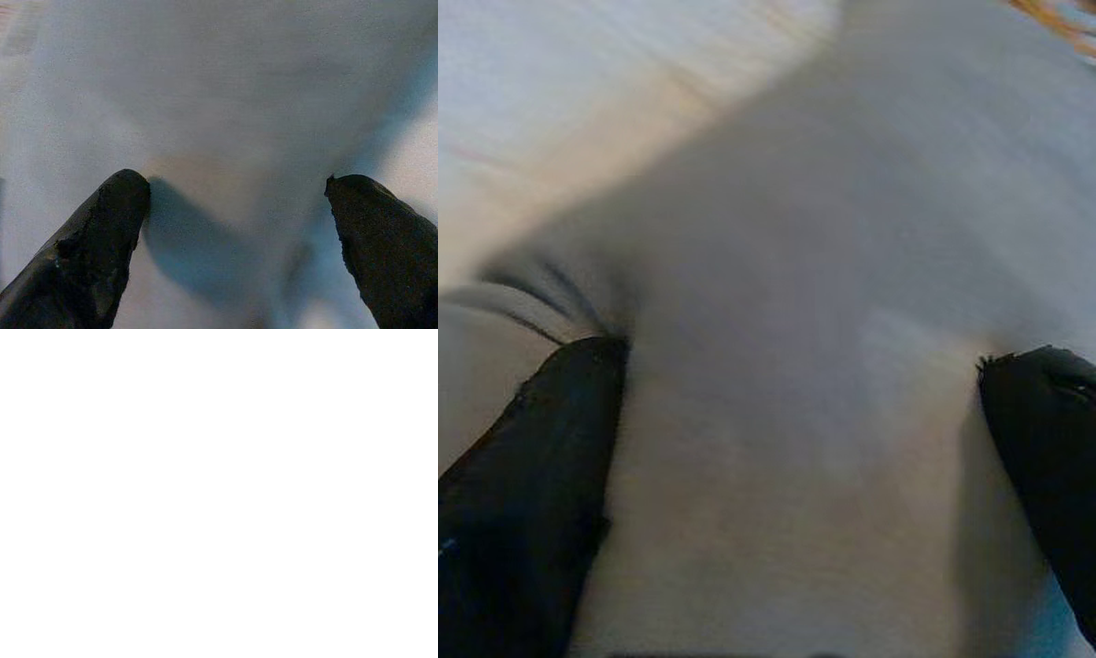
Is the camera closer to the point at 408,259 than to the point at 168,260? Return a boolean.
true
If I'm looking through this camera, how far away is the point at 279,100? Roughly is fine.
10 centimeters
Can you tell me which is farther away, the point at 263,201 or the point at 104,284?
the point at 263,201
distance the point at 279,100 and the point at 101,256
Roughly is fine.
7 centimeters
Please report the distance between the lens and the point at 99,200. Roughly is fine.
7 centimeters
